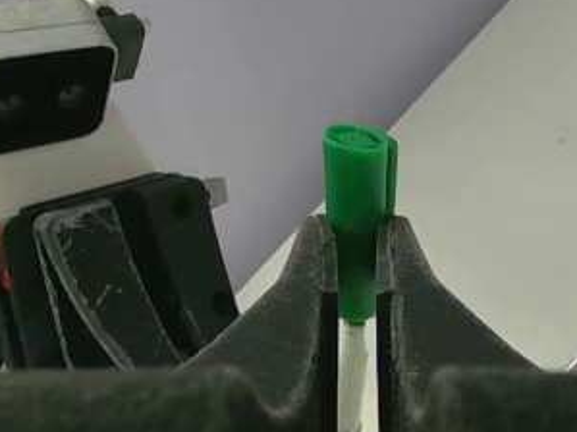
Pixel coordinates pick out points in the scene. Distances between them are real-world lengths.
### How far is the spot at x=153, y=103 away from the spot at x=550, y=348?
458 millimetres.

### What's the distance to the spot at x=307, y=170 from the camera position?
853 millimetres.

### Out of the spot at x=163, y=27 and the spot at x=10, y=261, which is closer in?
The spot at x=10, y=261.

### Estimate the camera's range to the spot at x=251, y=188.
839 millimetres.

### Compute the depth of the spot at x=550, y=348 in camera coordinates.
503 millimetres.

### Where along the depth axis is the spot at x=228, y=16, counting from the camera?
763 millimetres.

### Give me the range from the camera to the spot at x=153, y=103.
771 millimetres.

